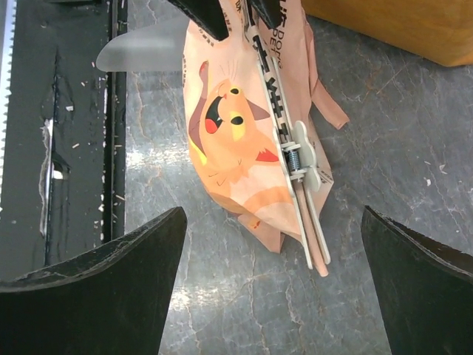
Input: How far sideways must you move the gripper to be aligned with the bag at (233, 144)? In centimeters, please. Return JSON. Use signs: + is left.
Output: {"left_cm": 3.4}
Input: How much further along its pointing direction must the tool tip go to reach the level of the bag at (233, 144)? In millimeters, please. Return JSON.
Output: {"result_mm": 114}
